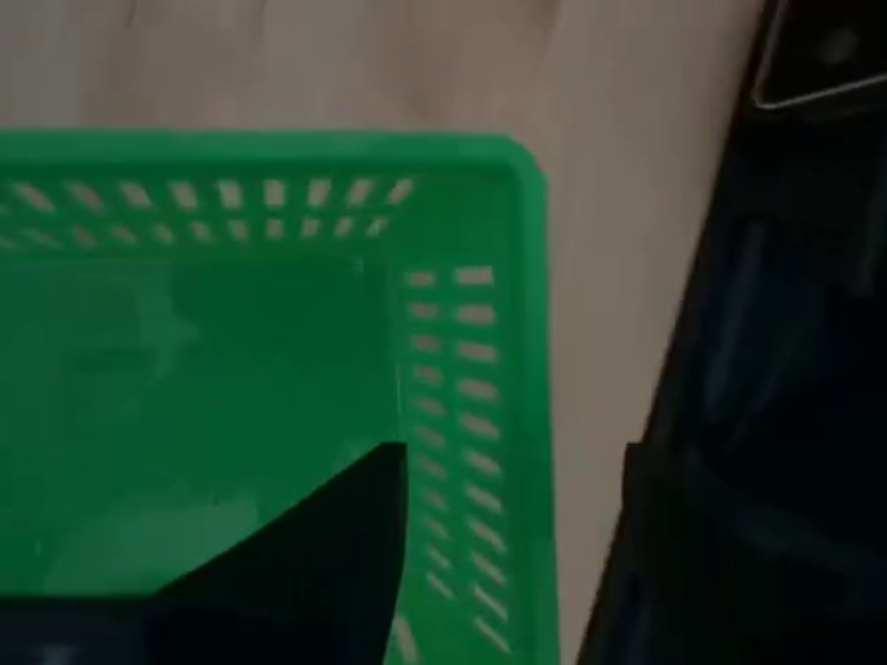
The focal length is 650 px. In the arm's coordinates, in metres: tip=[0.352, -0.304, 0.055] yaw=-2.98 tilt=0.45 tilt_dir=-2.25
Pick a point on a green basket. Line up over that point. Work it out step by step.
Green basket: at (146, 316)
Spot straight below the gripper: (452, 438)
Error right in the picture ≈ -0.065 m
Error up in the picture ≈ 0.029 m
Picture right, in the arm's axes = (cos(yaw), sin(yaw)) = (cos(-2.98), sin(-2.98)) = (-0.987, -0.161)
Picture up, in the arm's axes = (-sin(yaw), cos(yaw)) = (0.161, -0.987)
Move = error right · picture right + error up · picture up = -0.065 · (-0.987, -0.161) + 0.029 · (0.161, -0.987) = (0.069, -0.018) m
Goal = tip + move = (0.352, -0.304) + (0.069, -0.018) = (0.421, -0.322) m
Length of the move = √(0.069² + (-0.018)²) = 0.071 m
Already lined up (within 0.02 m)? 0.071 ≥ 0.02, so no
